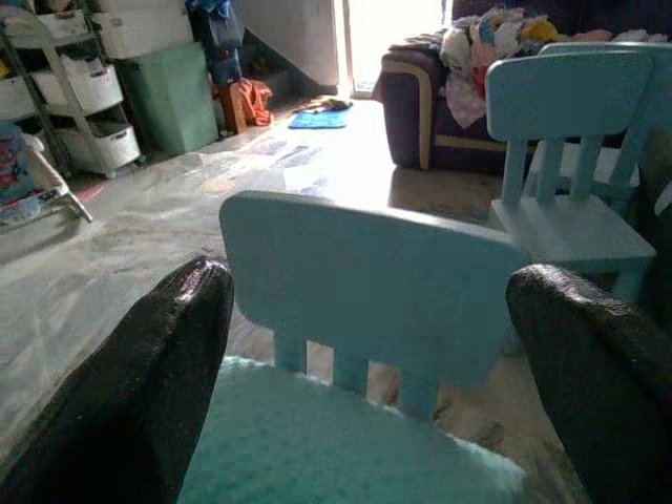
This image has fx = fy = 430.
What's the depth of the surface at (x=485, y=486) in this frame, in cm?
About 42.4 cm.
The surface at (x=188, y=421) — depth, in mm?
74 mm.
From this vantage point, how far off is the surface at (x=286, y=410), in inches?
19.1 in or so.
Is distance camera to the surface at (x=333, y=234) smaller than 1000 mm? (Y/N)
Y.
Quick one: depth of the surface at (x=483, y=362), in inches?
Close to 18.6 in.
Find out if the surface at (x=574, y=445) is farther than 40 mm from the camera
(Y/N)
Y.
